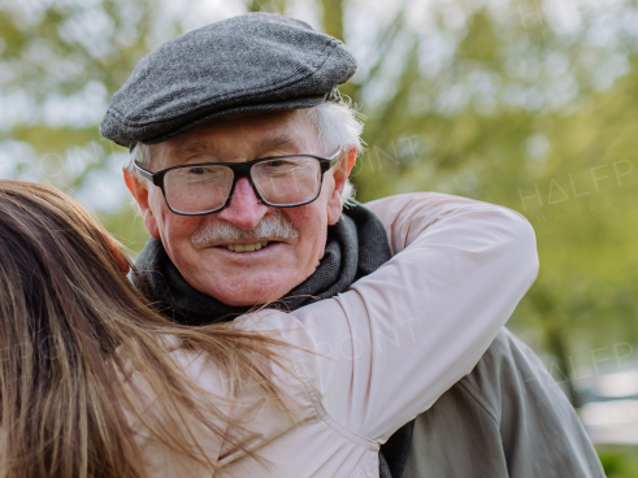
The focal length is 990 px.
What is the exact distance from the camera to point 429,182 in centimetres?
708

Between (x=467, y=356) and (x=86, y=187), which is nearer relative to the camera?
(x=467, y=356)

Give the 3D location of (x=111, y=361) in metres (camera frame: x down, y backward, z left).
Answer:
(0.16, -1.23, 0.26)

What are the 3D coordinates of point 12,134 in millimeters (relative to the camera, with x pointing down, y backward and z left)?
(-674, -6247, 1974)

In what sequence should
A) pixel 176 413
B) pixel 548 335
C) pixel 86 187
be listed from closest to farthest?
pixel 176 413
pixel 86 187
pixel 548 335

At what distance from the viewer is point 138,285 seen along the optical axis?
1.58 meters

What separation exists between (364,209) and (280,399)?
56 centimetres

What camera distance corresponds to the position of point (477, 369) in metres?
1.54

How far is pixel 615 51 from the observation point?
24.8ft

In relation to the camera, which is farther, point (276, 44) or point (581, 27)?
point (581, 27)

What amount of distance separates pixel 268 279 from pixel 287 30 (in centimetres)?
37

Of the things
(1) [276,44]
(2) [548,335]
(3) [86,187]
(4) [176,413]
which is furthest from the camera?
(2) [548,335]

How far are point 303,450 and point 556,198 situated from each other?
6.80 metres

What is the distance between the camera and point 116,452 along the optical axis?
46.3 inches

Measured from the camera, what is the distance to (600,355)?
75.1 feet

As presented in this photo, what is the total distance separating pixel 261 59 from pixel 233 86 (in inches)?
2.5

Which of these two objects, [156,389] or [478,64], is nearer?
[156,389]

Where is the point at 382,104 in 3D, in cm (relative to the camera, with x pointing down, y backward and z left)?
(-87, -660, -40)

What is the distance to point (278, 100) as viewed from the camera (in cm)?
140

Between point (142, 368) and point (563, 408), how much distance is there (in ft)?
2.32

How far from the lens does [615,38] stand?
748 cm

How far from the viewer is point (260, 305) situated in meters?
1.49

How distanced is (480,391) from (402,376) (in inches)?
9.4
